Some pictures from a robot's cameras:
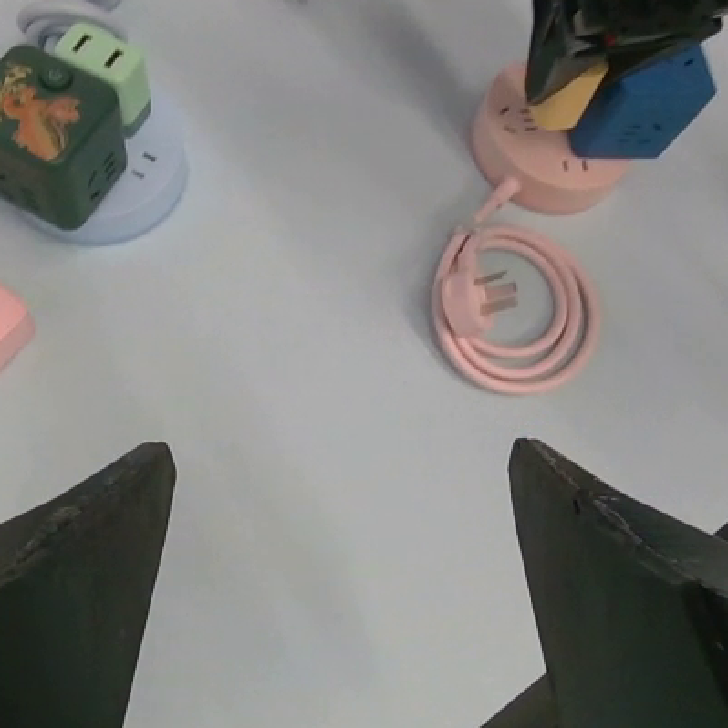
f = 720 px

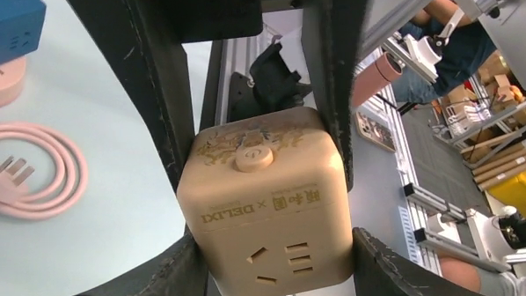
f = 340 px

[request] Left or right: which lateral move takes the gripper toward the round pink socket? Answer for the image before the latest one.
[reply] right
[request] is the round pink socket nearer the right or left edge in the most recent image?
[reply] left
